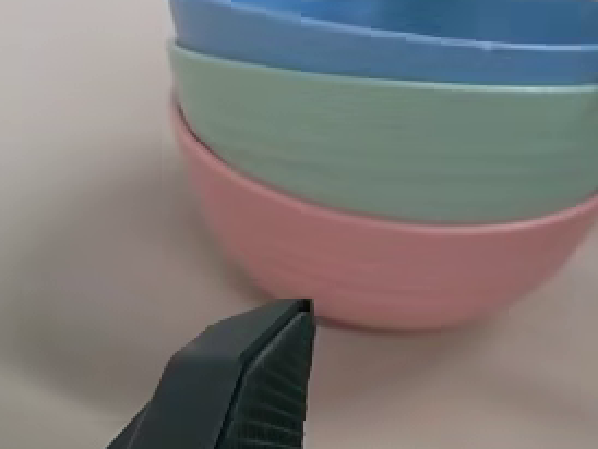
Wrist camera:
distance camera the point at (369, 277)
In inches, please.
The point at (369, 277) appears at a camera distance of 8.6 in.
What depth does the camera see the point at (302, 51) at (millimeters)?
The point at (302, 51) is at a depth of 199 mm.
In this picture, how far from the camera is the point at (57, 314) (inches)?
The z-distance from the camera to the point at (57, 314) is 9.8 in.
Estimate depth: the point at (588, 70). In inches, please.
The point at (588, 70) sits 7.8 in from the camera.
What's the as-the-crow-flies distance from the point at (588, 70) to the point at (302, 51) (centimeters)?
The straight-line distance between the point at (588, 70) and the point at (302, 51) is 6.7 cm.
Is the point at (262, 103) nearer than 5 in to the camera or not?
No
